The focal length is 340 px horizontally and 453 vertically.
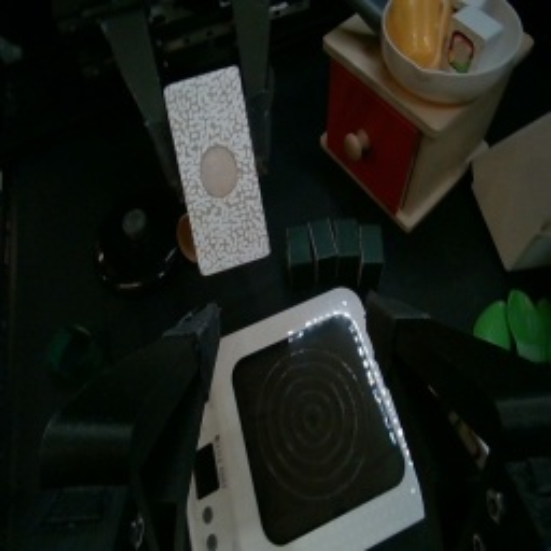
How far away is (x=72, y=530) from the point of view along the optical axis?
6.5 cm

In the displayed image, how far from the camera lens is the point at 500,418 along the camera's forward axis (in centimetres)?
7.1

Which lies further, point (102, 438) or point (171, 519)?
point (171, 519)

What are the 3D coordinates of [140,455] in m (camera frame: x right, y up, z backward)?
(-0.030, -0.030, -0.076)

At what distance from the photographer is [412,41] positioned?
28.5 cm

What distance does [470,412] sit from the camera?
0.08m

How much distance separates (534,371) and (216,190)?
0.14 m

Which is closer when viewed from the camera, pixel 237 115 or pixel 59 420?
pixel 59 420

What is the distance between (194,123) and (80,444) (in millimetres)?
124

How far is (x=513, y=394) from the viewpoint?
0.07m

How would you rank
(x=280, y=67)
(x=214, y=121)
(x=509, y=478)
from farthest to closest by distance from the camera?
1. (x=280, y=67)
2. (x=214, y=121)
3. (x=509, y=478)

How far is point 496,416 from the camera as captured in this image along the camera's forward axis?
0.236 feet

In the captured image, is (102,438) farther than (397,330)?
No

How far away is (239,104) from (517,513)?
15.2 cm

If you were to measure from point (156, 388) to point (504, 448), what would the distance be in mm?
80

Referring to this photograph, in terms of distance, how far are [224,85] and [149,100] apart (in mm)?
45

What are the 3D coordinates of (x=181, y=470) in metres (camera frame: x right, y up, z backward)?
(-0.029, -0.045, -0.105)

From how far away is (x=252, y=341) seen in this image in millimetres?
314

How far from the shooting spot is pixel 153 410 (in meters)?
0.08

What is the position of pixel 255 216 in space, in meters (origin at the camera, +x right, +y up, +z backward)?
(-0.010, 0.023, -0.169)

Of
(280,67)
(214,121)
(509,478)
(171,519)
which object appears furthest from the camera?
(280,67)

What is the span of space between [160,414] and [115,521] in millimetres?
22

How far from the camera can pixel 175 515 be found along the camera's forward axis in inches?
3.89
